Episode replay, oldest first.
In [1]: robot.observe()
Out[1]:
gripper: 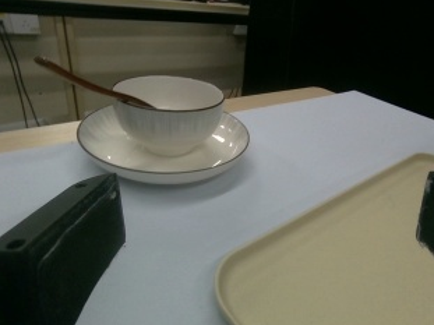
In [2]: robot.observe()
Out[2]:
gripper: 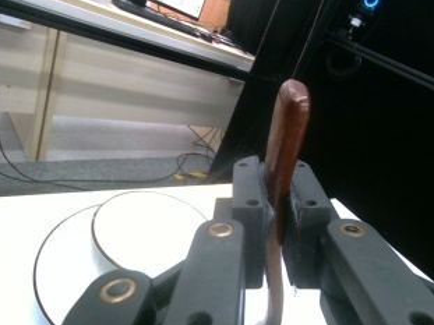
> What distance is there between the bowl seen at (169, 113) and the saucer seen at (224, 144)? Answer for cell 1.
9.8cm.
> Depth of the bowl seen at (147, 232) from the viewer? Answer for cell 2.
31.5cm.
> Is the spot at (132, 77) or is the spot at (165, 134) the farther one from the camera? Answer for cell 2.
The spot at (165, 134).
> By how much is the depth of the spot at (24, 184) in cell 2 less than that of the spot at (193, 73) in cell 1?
51.9cm.
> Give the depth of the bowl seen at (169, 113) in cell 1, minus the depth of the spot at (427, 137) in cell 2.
-89.4cm.
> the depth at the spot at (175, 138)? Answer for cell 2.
207.3cm.
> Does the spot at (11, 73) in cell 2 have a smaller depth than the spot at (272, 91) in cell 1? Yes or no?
Yes.
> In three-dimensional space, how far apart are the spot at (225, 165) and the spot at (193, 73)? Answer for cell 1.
159.0cm.
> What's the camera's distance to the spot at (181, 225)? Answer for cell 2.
32.1cm.
